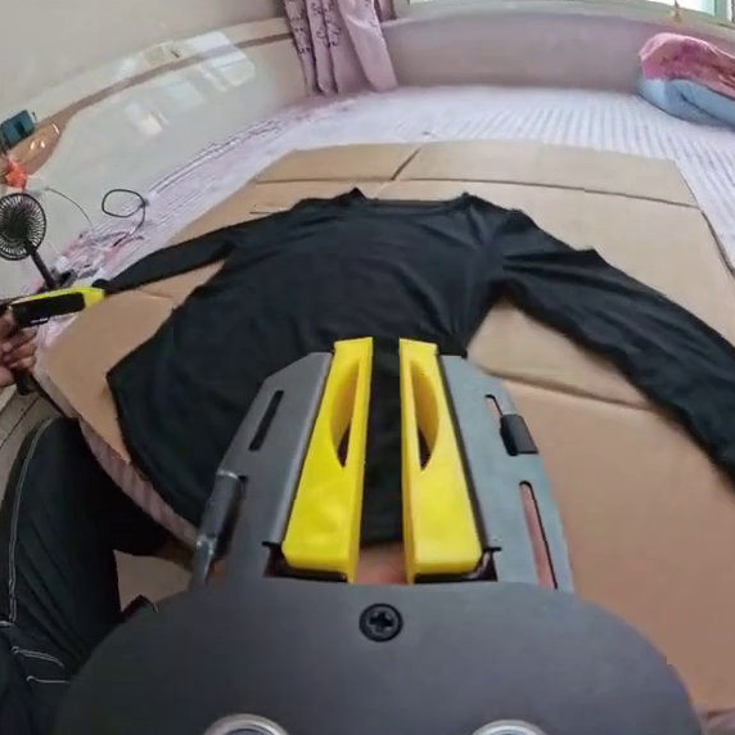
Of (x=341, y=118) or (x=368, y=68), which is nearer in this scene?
(x=341, y=118)

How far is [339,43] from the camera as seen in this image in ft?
5.99

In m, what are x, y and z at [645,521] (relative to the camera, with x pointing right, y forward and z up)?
(0.270, 0.273, -0.156)

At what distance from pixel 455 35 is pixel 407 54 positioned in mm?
354

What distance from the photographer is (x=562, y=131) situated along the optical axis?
100.3 centimetres

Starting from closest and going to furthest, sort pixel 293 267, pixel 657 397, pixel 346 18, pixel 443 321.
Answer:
pixel 657 397
pixel 443 321
pixel 293 267
pixel 346 18

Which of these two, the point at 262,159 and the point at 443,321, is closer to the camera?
the point at 443,321

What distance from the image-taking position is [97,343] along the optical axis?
27.16 inches

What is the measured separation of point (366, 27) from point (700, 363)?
101.98 inches

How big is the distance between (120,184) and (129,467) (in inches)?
59.48

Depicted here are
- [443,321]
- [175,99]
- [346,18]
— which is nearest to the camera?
[443,321]

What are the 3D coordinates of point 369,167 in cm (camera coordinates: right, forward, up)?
(0.2, 99.8, 60.8)

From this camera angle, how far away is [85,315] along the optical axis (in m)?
0.80

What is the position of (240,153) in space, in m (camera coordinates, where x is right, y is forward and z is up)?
(-0.641, 1.538, 1.049)

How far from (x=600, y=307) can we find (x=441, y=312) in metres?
0.23

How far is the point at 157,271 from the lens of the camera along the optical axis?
83.6 centimetres

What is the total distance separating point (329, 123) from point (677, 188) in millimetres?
1579

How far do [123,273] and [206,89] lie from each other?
4.701 ft

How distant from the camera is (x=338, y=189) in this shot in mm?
933

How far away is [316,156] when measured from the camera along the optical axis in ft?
3.90

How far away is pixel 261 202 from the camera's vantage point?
1001 millimetres

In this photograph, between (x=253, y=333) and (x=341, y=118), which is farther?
(x=341, y=118)

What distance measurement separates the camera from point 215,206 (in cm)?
108.9
